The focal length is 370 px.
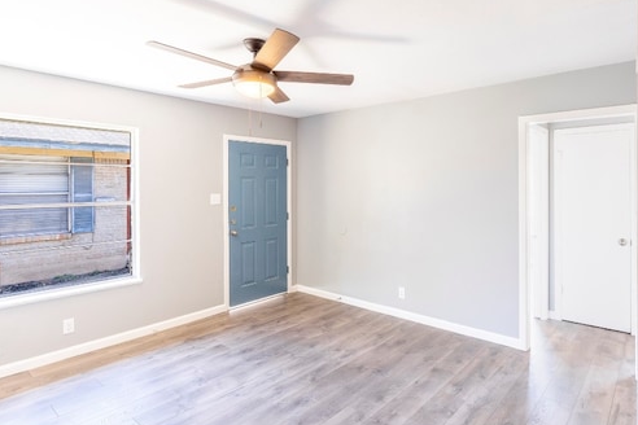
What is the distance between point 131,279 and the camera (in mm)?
3865

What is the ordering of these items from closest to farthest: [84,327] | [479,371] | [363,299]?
1. [479,371]
2. [84,327]
3. [363,299]

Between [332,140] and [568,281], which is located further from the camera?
[332,140]

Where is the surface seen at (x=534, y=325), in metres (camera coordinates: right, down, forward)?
(2.33, 1.22, 3.86)

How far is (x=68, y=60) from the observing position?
2.93m

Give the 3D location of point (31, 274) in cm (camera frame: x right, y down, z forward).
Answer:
(-247, 52, 348)

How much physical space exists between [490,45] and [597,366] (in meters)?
2.69

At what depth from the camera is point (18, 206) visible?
3.27 m

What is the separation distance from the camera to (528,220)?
3.24 meters

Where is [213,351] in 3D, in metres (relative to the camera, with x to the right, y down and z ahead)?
(-0.93, 1.24, 3.49)

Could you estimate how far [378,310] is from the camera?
440cm

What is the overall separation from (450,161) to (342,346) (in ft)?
6.85

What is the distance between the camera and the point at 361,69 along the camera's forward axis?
2.98m

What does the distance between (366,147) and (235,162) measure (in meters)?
1.59

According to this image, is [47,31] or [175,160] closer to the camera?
[47,31]

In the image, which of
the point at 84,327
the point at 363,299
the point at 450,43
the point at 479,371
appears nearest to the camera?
the point at 450,43

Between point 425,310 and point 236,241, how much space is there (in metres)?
2.35

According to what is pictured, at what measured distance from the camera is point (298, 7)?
1950 mm

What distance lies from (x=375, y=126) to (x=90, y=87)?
2848mm

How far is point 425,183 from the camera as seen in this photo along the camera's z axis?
12.7 ft

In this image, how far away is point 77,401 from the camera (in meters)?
2.79

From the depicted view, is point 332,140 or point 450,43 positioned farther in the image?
point 332,140

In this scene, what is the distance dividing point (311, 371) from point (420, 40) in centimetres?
261
